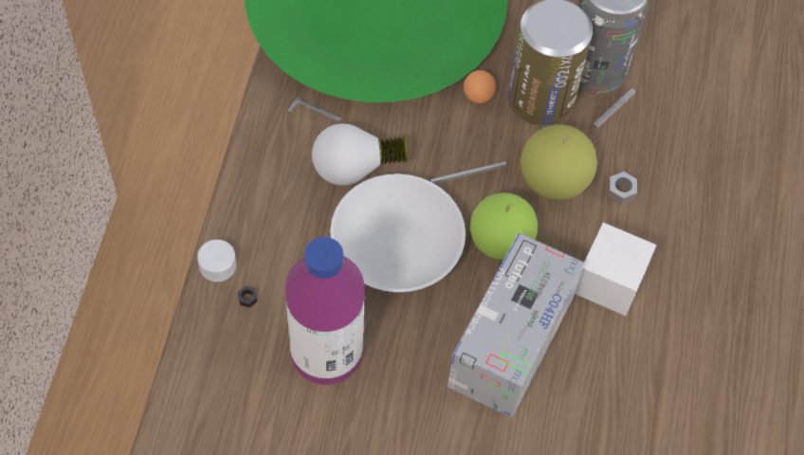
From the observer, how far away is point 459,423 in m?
1.195

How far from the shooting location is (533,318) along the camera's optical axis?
1.166m

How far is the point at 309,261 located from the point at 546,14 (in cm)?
36.2

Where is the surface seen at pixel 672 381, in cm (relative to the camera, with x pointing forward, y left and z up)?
(122.2, -24.0, -13.6)

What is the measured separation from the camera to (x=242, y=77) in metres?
2.334

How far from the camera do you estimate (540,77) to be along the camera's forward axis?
127.6 cm

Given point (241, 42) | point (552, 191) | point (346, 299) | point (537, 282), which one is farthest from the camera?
point (241, 42)

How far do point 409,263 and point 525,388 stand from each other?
0.164 m

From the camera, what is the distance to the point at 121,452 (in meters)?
2.004

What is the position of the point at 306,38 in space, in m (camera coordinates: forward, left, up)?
(1.383, 0.095, 0.189)

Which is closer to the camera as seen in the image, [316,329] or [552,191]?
[316,329]

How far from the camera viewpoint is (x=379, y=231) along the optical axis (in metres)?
1.280

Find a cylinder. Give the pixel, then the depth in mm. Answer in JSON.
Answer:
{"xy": [216, 260], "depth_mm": 1241}

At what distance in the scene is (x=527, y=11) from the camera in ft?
4.150

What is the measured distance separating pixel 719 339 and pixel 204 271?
46.8 cm

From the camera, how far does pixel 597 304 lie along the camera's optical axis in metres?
1.256

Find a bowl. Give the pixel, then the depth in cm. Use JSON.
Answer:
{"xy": [399, 231], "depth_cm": 128.1}

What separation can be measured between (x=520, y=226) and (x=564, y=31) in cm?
18.2

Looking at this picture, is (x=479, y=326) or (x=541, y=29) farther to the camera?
(x=541, y=29)
